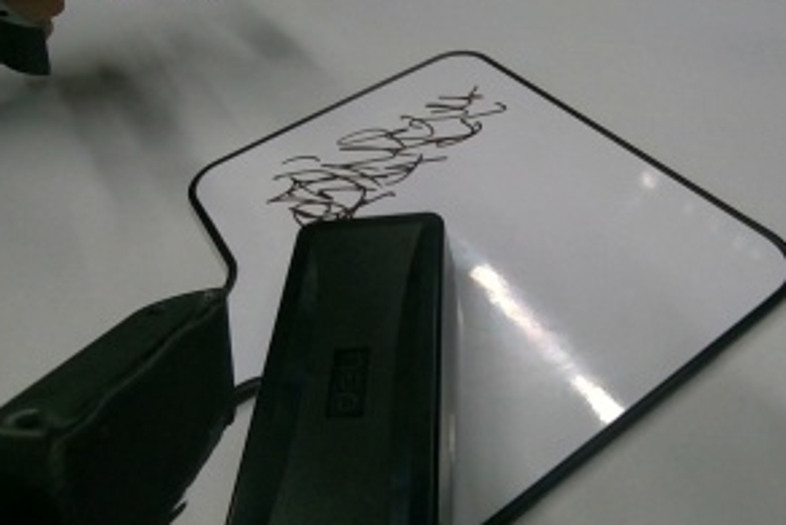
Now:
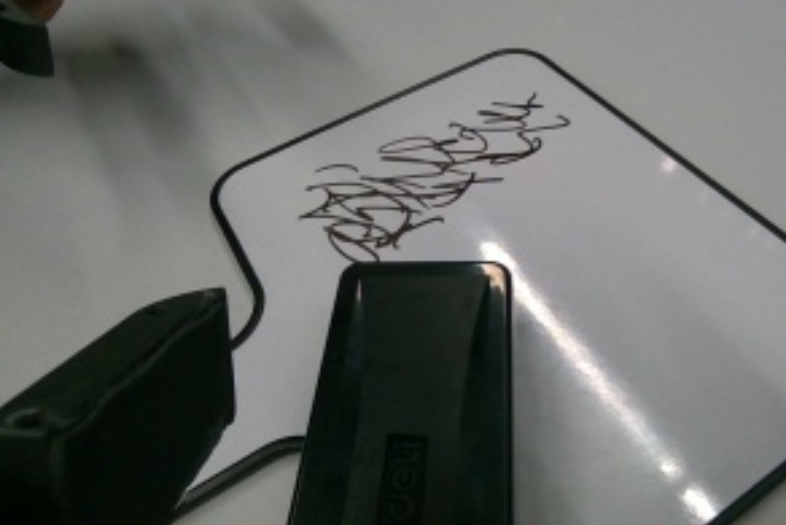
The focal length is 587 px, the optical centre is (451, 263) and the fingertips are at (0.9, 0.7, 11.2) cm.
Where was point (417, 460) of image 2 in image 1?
[361, 366]
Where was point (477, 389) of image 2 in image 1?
[411, 307]
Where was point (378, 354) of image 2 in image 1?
[328, 290]
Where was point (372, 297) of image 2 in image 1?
[324, 247]
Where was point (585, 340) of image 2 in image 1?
[518, 283]
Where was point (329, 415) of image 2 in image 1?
[288, 338]
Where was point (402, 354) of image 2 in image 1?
[348, 287]
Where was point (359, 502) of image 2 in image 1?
[311, 400]
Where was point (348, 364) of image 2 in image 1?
[303, 299]
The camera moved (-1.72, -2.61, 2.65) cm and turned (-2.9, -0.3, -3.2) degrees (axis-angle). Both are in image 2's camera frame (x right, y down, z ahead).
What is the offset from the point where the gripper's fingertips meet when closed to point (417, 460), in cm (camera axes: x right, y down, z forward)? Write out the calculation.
Same point in image 1: (361, 366)
Lens distortion: small
Without the rotation = (361, 366) rotated by (2.9, 0.3, 3.2) degrees = (360, 331)
Disparity in y = 331 - 460 = -129 px
Pixels from centre = 331 - 263 = 68 px
Depth = (focal length * move down - pixels from centre * move ahead) / disparity = (587 * (-2.61) - 68 * 2.65) / (-129) = (-1532.07 - 180.2) / (-129) = -1712.27 / (-129) = 13.3 cm
Right of the camera = (x - centre x) * depth / focal length = (417 - 451) * 13.3 / 587 = -0.8 cm
Down from the camera = (y - centre y) * depth / focal length = (460 - 263) * 13.3 / 587 = 4.5 cm
Offset = (right, down, depth) - fingertips = (-0.8, 4.5, 13.3) - (0.9, 0.7, 11.2) = (-1.7, 3.8, 2.1) cm
Would closing now pinch that exact spot? no
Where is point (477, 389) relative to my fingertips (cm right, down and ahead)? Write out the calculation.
Same point in image 1: (411, 307)
Lens distortion: small
Without the rotation = (411, 307) rotated by (2.9, 0.3, 3.2) degrees = (413, 275)
Disparity in y = 275 - 389 = -114 px
Pixels from centre = 275 - 263 = 12 px
Depth = (focal length * move down - pixels from centre * move ahead) / disparity = (587 * (-2.61) - 12 * 2.65) / (-114) = (-1532.07 - 31.8) / (-114) = -1563.87 / (-114) = 13.7 cm
Right of the camera = (x - centre x) * depth / focal length = (477 - 451) * 13.7 / 587 = 0.6 cm
Down from the camera = (y - centre y) * depth / focal length = (389 - 263) * 13.7 / 587 = 2.9 cm
Offset = (right, down, depth) - fingertips = (0.6, 2.9, 13.7) - (0.9, 0.7, 11.2) = (-0.3, 2.2, 2.5) cm
Would closing now pinch that exact spot? no
